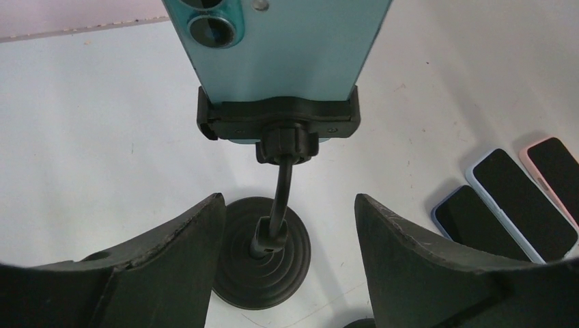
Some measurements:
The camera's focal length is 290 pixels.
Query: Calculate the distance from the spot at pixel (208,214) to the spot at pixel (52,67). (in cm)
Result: ~35.9 cm
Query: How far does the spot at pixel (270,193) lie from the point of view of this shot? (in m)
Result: ~0.333 m
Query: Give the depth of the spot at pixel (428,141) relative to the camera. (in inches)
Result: ~15.5 in
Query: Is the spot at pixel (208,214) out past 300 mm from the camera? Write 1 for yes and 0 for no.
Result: 0
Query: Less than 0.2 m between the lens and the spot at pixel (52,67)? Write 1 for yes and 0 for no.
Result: 0
